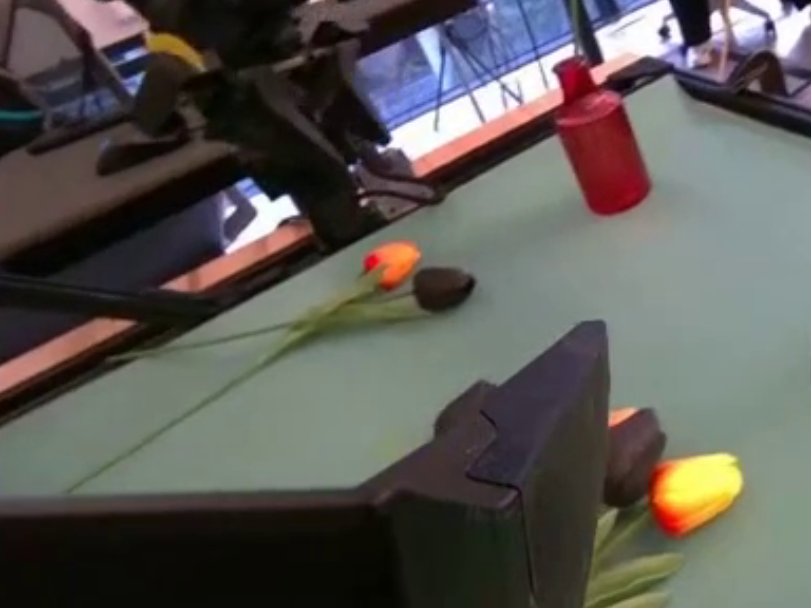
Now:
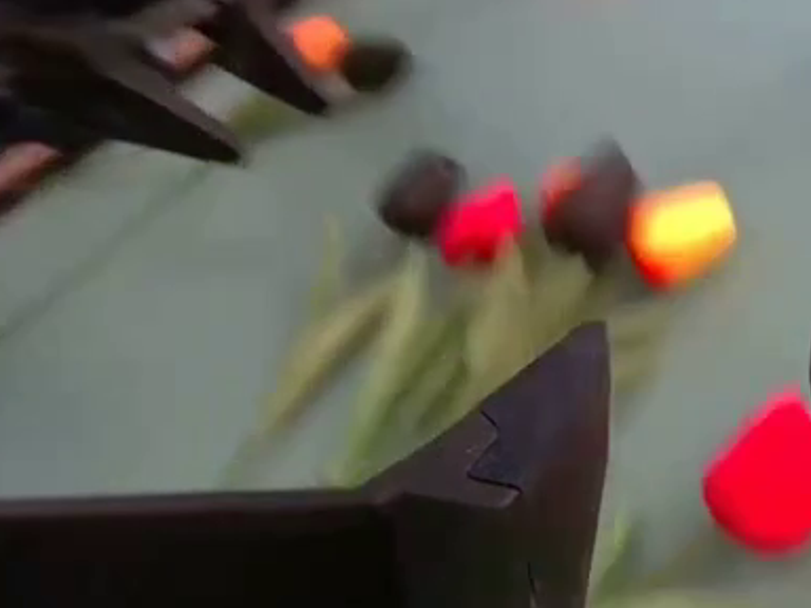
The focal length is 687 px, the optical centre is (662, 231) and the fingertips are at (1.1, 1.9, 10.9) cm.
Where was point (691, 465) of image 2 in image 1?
out of view
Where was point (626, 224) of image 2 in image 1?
[651, 479]
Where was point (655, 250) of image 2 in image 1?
[675, 503]
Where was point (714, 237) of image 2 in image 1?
[725, 491]
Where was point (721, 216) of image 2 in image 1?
[732, 476]
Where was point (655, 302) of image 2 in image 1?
[671, 550]
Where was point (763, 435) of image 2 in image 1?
out of view
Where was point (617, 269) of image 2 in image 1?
[639, 519]
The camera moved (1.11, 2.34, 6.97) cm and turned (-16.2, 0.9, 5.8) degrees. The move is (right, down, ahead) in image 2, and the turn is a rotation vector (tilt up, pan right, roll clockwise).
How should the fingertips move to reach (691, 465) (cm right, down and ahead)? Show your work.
In image 1: out of view, so can't triangulate
Depth by eye ~ 23.0 cm
Right of the camera = (x - centre x) * depth / focal length = (691 - 662) * 23.0 / 687 = 1.0 cm
Down from the camera = (y - centre y) * depth / focal length = (465 - 231) * 23.0 / 687 = 7.8 cm
Offset = (right, down, depth) - fingertips = (1.0, 7.8, 23.0) - (1.1, 1.9, 10.9) = (-0.1, 5.9, 12.1) cm
Between the fingers? no
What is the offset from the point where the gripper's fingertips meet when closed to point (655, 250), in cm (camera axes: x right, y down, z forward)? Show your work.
In image 1: (675, 503)
Lens distortion: small
With the camera's turn undone = (675, 503) rotated by (16.2, -0.9, -5.8) degrees = (680, 294)
Shift in y = 294 - 250 = 44 px
Pixels from centre = 294 - 231 = 63 px
Depth = (focal length * move down - pixels from centre * move ahead) / shift = (687 * 2.34 - 63 * 6.97) / 44 = (1607.58 - 439.11) / 44 = 1168.47 / 44 = 26.6 cm
Right of the camera = (x - centre x) * depth / focal length = (655 - 662) * 26.6 / 687 = -0.3 cm
Down from the camera = (y - centre y) * depth / focal length = (250 - 231) * 26.6 / 687 = 0.7 cm
Offset = (right, down, depth) - fingertips = (-0.3, 0.7, 26.6) - (1.1, 1.9, 10.9) = (-1.4, -1.2, 15.7) cm
Between the fingers? no
